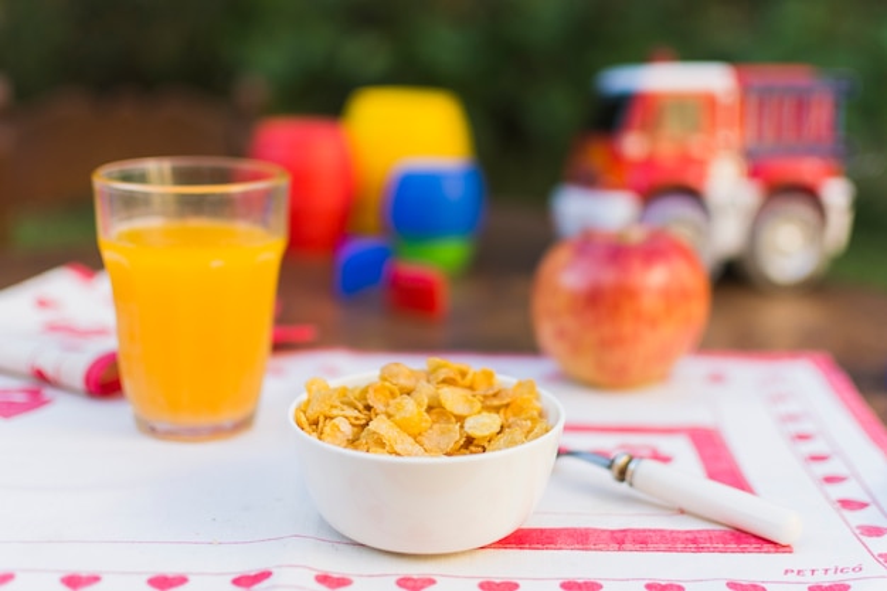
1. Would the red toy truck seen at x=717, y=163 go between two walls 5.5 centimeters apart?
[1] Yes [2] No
2
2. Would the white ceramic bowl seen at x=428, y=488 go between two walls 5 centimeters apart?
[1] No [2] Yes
1
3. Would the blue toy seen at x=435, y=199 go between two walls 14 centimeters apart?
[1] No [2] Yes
2
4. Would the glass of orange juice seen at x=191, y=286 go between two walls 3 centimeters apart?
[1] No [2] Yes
1
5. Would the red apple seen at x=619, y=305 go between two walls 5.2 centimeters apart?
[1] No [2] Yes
1
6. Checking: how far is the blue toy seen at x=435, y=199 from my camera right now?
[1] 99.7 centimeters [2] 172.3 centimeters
1
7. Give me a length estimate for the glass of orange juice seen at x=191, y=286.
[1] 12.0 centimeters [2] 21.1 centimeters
1
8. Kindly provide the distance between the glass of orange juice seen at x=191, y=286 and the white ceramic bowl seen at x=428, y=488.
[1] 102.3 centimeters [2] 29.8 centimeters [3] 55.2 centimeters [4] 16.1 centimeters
4
